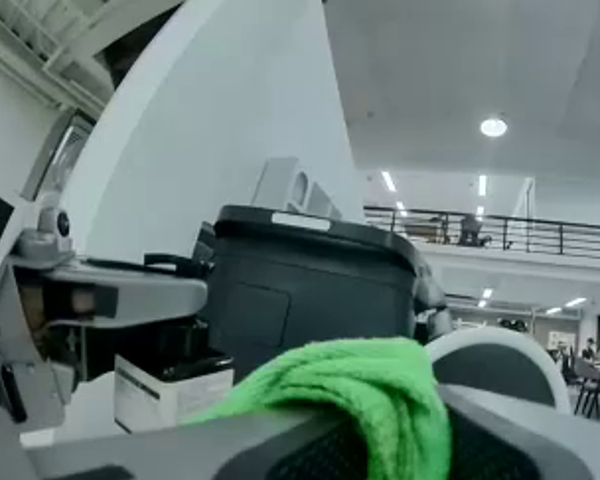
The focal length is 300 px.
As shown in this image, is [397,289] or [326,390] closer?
[326,390]

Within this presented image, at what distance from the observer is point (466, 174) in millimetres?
5357

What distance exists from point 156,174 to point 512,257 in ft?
18.588

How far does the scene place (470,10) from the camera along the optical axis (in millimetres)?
3003

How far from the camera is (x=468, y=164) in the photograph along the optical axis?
5426mm

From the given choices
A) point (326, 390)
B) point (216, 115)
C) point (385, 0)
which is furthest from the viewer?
point (385, 0)

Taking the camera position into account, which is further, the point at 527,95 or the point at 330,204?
the point at 527,95

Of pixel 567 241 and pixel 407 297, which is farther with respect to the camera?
pixel 567 241

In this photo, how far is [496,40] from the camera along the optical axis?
315.9 centimetres

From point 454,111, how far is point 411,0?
2.116 meters

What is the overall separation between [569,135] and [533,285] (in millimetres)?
3055

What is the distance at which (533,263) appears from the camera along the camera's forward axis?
4.289 m

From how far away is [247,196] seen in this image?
2.214 m

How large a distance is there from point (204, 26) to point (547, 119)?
18.455ft

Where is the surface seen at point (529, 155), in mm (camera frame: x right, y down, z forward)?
(4380, -1779, 4549)

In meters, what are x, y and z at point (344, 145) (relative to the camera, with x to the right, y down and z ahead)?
(0.472, -1.103, 3.400)

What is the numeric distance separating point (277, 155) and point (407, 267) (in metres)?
1.995

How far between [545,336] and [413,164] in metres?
4.718

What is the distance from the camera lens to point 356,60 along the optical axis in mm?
4570

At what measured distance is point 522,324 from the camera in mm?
4782

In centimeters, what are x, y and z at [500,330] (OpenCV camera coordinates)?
(16.7, 8.2, 21.0)

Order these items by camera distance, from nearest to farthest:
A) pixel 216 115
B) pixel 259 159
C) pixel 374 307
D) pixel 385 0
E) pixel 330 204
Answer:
1. pixel 374 307
2. pixel 216 115
3. pixel 259 159
4. pixel 330 204
5. pixel 385 0

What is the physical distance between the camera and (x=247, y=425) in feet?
0.256
